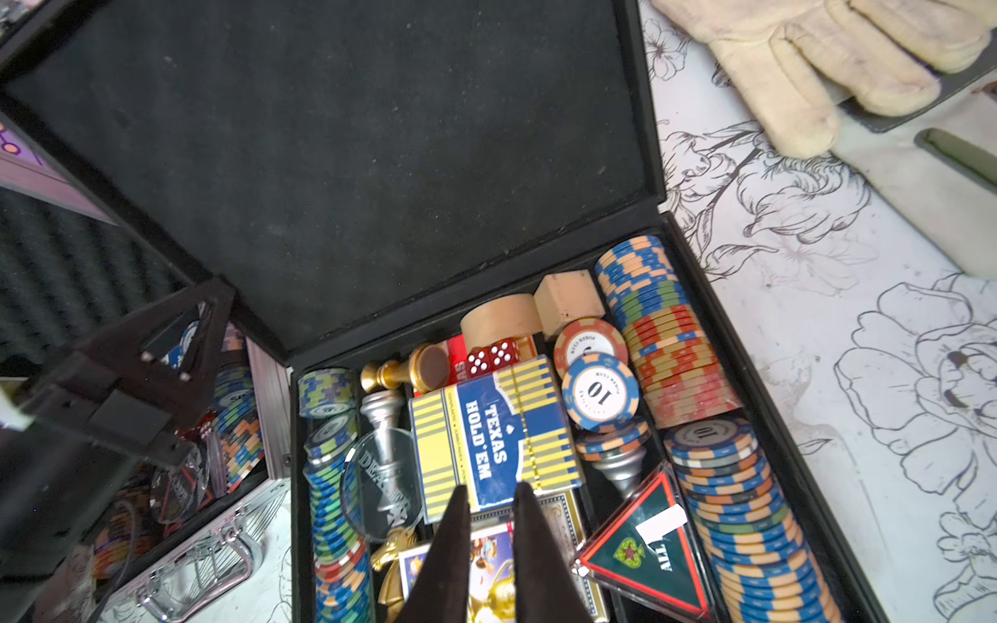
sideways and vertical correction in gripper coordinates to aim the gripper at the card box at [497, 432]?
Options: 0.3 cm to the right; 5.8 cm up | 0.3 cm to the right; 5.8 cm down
0.3 cm to the right; 5.8 cm down
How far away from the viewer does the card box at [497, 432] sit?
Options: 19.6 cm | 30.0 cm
19.6 cm
